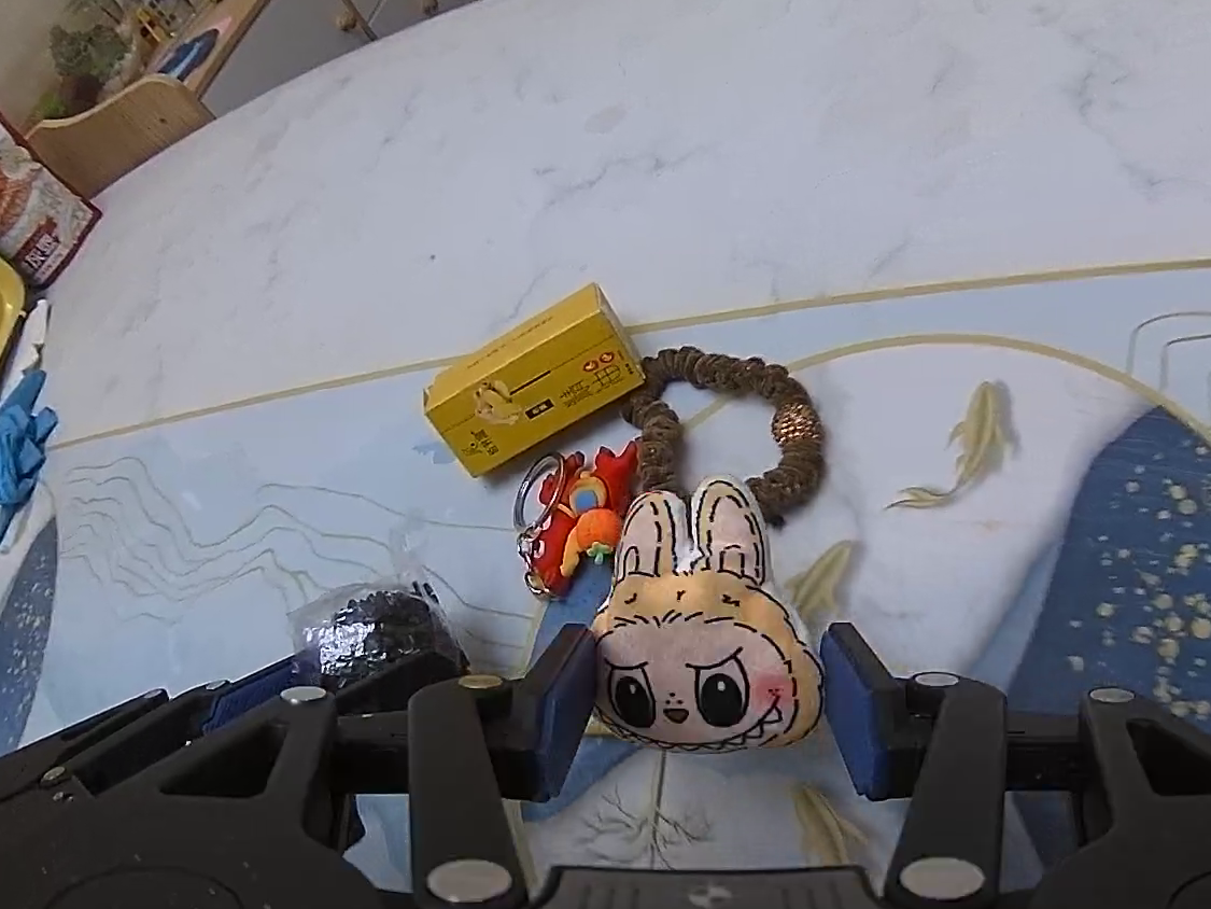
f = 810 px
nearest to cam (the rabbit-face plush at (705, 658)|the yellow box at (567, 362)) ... the rabbit-face plush
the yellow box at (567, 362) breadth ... 3.8 cm
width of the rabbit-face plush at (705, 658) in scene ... 3.5 cm
